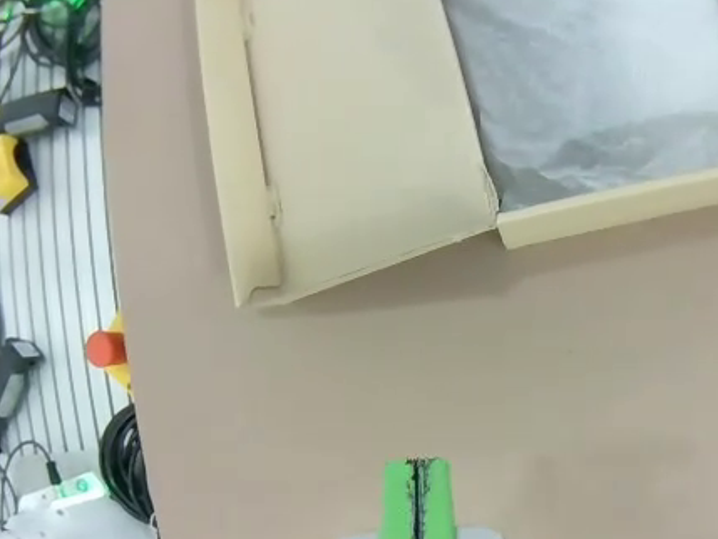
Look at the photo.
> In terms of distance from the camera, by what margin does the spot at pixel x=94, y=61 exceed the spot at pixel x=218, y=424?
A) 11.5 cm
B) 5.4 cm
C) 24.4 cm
C) 24.4 cm
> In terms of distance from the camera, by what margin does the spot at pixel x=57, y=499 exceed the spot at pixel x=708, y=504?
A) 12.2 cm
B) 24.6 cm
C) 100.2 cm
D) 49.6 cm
B) 24.6 cm
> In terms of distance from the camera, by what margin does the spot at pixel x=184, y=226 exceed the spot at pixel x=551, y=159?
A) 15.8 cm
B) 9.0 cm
A) 15.8 cm
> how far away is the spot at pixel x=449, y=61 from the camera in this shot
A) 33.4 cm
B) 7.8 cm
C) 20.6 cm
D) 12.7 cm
A) 33.4 cm
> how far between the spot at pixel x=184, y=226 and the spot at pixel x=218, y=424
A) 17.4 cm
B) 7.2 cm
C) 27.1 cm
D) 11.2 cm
A) 17.4 cm
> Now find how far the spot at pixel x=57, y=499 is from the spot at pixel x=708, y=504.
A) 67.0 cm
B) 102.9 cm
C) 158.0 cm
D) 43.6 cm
A) 67.0 cm
